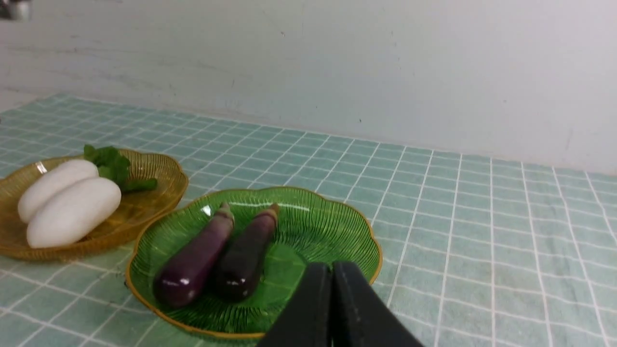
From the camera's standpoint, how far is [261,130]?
837 mm

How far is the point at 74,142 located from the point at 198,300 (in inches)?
19.63

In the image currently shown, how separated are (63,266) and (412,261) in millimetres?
377

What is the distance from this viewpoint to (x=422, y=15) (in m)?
0.689

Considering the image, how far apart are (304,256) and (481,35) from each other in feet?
1.464

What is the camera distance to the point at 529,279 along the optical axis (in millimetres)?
465

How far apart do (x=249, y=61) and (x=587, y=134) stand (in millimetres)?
588

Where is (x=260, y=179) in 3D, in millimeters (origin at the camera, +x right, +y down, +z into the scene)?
(-87, -3, 658)

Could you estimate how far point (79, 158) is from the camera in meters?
0.630

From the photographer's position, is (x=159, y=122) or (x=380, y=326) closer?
(x=380, y=326)

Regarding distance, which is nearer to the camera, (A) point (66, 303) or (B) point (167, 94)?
(A) point (66, 303)

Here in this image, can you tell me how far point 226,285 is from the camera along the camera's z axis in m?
0.399

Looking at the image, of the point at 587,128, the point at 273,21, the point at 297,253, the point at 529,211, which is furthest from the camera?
the point at 273,21

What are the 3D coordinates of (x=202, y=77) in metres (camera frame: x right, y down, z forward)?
(-0.232, -0.209, 0.879)

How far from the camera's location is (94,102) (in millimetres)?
963

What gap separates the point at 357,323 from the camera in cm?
8.4

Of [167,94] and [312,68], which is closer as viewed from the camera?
[312,68]

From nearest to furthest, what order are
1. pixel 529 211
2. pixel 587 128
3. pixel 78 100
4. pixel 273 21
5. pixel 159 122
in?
pixel 529 211, pixel 587 128, pixel 273 21, pixel 159 122, pixel 78 100

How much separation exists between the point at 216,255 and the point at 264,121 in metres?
0.475

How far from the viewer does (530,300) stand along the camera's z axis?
437 millimetres

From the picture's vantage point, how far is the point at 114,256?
1.590 ft

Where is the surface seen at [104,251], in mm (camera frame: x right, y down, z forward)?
(-240, 79, 494)

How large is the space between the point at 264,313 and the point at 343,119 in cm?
48.0
